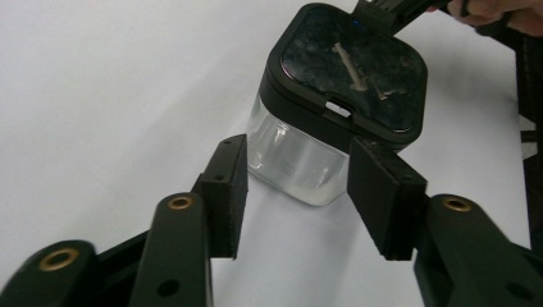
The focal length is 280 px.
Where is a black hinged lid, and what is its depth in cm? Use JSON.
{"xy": [340, 67], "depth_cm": 12.5}
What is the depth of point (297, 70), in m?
0.118
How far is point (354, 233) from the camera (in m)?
0.180
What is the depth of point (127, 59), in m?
0.206
